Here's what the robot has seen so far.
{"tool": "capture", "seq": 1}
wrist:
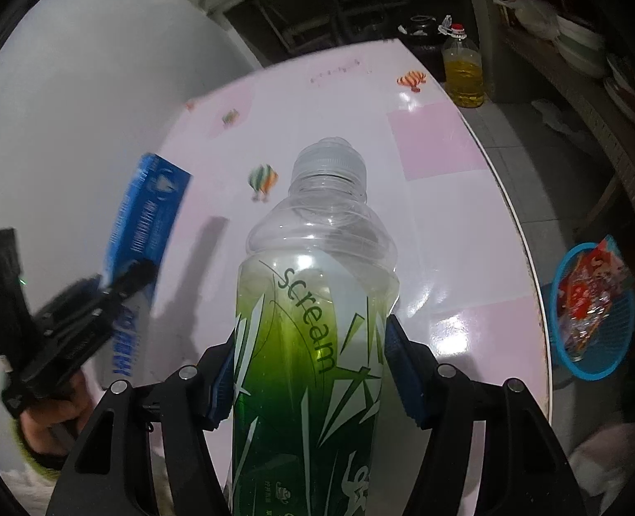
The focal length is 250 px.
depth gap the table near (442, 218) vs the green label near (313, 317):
0.09 meters
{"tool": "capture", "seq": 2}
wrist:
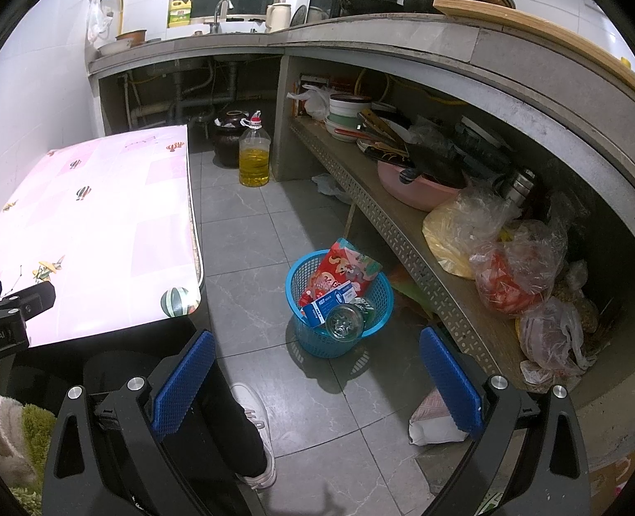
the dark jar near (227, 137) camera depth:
1.18 meters
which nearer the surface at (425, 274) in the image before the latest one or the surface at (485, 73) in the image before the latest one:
the surface at (425, 274) in the image before the latest one
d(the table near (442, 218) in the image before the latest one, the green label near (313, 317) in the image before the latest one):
0.13 meters
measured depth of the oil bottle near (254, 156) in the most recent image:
1.14 meters
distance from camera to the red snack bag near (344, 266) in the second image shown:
0.64 meters
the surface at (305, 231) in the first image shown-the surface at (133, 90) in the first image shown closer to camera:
the surface at (305, 231) in the first image shown
